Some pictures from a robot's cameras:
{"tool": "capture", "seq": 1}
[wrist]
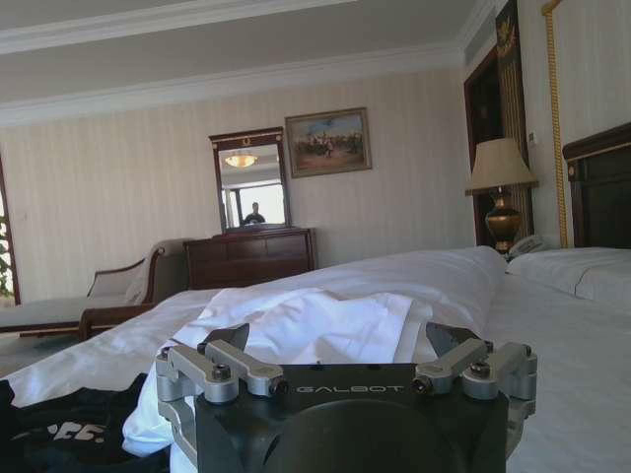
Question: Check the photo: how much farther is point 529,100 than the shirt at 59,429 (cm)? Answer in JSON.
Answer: {"estimate_cm": 181}

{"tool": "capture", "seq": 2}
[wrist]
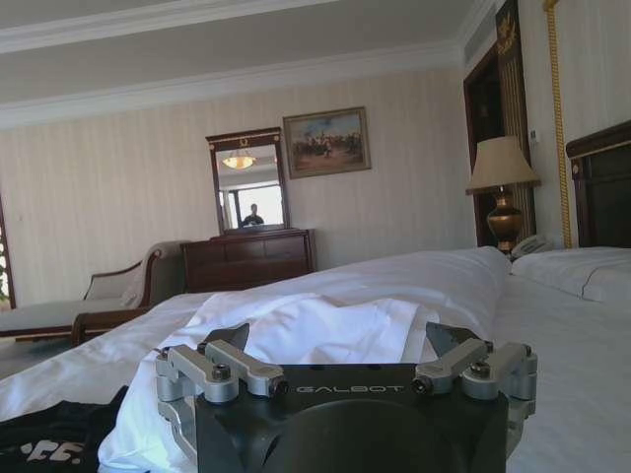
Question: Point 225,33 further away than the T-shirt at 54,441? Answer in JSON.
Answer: {"estimate": true}

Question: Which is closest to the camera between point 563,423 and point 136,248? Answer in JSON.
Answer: {"estimate": "point 563,423"}

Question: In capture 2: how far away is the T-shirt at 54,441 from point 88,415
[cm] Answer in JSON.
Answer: {"estimate_cm": 6}

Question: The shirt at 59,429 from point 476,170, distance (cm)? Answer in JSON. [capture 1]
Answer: {"estimate_cm": 246}

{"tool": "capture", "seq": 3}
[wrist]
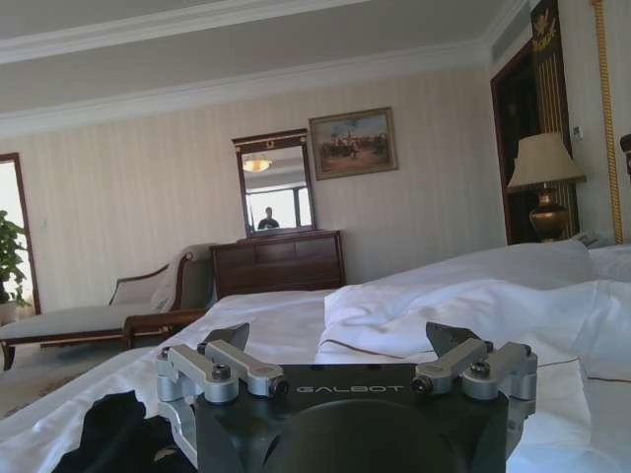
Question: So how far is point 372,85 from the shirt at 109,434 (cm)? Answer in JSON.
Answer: {"estimate_cm": 371}

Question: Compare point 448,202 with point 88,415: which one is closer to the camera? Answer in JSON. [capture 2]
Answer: {"estimate": "point 88,415"}

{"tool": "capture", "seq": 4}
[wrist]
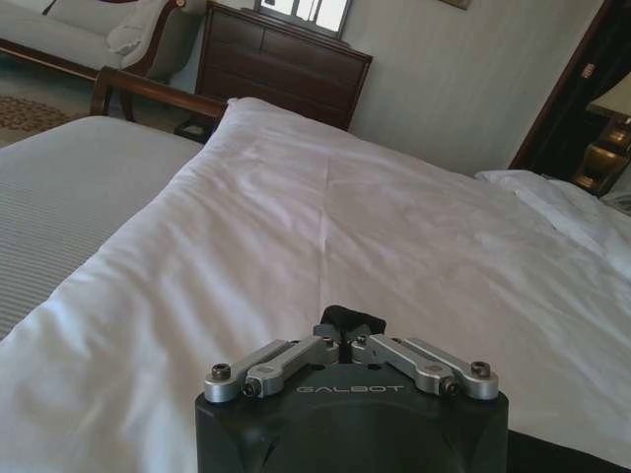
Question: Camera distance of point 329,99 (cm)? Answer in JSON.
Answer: {"estimate_cm": 279}

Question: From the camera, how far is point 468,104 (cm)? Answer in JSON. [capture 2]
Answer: {"estimate_cm": 348}

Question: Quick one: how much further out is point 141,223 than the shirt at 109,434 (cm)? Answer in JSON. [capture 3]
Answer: {"estimate_cm": 341}

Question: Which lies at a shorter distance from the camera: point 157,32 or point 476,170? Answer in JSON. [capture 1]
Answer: {"estimate": "point 476,170"}

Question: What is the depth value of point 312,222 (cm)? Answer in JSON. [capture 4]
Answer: {"estimate_cm": 71}

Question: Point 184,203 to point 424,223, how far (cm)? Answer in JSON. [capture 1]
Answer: {"estimate_cm": 240}

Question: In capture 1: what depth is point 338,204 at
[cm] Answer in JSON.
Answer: {"estimate_cm": 382}

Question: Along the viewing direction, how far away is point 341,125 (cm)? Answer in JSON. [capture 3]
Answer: {"estimate_cm": 373}

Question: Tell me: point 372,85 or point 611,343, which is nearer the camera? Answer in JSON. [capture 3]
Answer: {"estimate": "point 611,343"}

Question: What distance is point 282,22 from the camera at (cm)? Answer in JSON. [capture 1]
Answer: {"estimate_cm": 297}

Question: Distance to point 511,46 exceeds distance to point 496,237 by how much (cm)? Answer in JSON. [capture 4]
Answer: {"estimate_cm": 211}

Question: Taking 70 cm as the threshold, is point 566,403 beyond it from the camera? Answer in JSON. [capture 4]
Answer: {"estimate": false}

